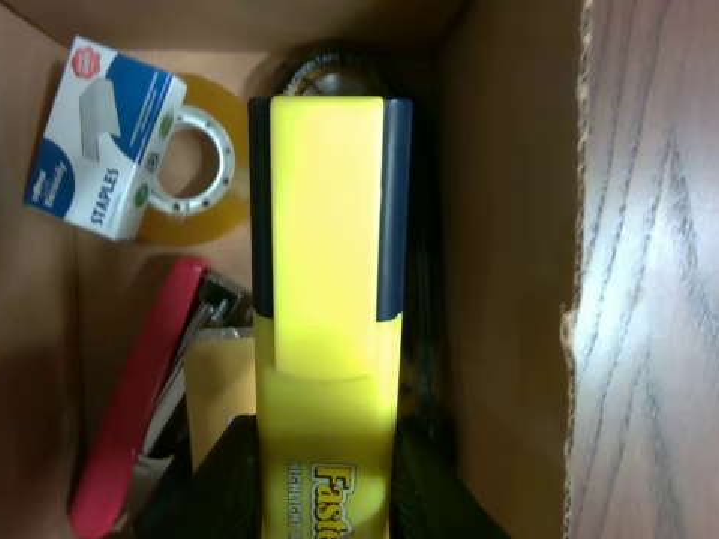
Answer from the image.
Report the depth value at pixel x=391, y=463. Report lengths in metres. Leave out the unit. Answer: 0.081
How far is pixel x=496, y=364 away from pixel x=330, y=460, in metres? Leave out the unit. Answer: 0.051
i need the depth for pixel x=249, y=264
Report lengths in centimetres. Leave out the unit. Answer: 17.0
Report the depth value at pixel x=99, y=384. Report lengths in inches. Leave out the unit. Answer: 6.7
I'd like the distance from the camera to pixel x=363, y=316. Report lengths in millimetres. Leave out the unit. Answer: 74
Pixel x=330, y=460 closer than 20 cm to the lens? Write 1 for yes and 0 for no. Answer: 1
